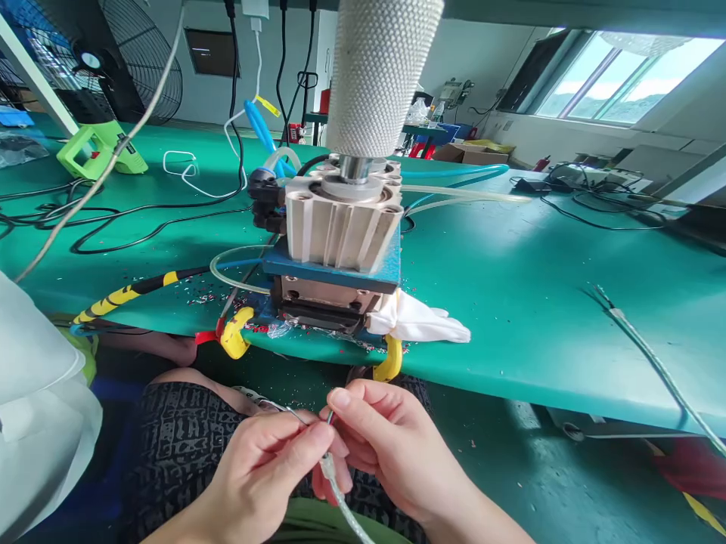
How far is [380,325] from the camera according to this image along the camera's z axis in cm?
20.7

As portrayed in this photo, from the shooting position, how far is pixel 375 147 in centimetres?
9.7

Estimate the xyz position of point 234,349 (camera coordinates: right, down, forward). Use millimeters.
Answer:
(-138, 111, 238)

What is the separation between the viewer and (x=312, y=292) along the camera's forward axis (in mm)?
183

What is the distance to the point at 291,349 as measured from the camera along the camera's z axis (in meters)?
0.250

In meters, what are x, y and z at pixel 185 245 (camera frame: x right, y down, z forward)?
(-0.287, -0.056, 0.340)

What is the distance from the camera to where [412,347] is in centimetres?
27.6

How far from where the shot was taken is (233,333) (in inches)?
8.60

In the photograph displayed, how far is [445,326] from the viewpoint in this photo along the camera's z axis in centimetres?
23.1

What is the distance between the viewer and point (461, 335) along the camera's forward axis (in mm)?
246

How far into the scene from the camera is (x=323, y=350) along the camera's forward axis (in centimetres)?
25.3

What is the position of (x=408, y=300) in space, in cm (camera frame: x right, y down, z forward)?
(4.0, 3.5, 22.8)
